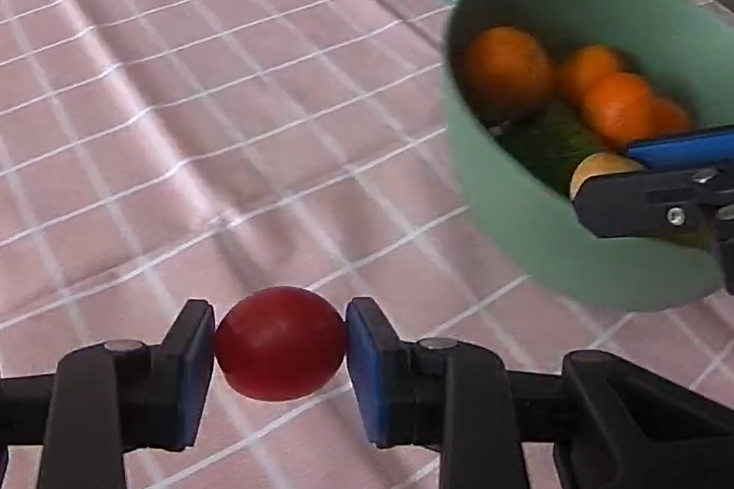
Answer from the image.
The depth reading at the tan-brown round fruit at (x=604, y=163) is 7.8 inches.
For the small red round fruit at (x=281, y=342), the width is 1.1 inches.
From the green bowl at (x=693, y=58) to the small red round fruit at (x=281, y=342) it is 12.9 inches.
